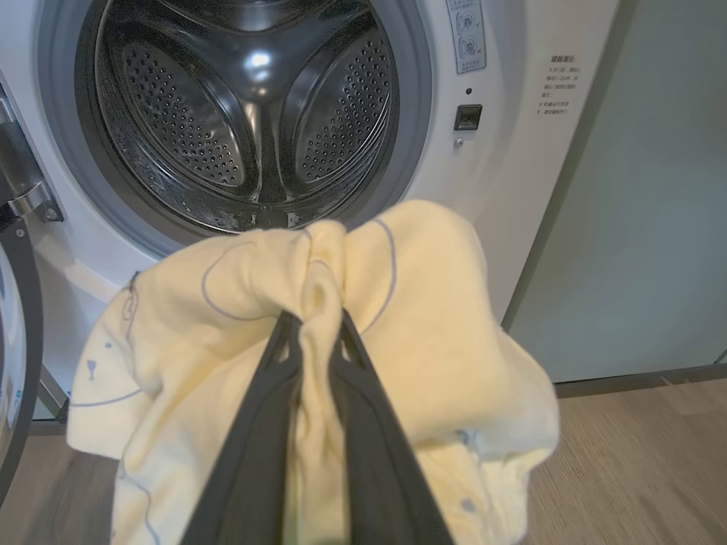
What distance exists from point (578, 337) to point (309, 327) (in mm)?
570

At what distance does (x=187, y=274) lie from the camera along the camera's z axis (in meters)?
0.11

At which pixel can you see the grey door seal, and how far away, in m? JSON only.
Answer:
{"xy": [73, 141], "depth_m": 0.289}

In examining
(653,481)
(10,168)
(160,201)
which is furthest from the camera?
(653,481)

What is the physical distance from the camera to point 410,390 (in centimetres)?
9.2

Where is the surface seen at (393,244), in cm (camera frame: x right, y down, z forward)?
(0.8, -0.8, 10.8)

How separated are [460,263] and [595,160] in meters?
0.35

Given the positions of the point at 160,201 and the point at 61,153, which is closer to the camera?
the point at 61,153

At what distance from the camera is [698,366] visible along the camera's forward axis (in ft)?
2.26

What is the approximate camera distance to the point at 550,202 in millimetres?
398

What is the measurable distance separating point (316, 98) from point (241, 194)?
138mm

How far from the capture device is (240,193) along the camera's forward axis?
413 millimetres

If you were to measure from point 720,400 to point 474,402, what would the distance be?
91.5cm

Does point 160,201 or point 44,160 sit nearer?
point 44,160

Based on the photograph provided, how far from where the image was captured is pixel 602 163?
0.38 m

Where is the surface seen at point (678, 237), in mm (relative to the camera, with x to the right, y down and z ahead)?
(365, -41, 463)

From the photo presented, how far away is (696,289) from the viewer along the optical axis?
534mm

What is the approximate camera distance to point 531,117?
1.100 feet
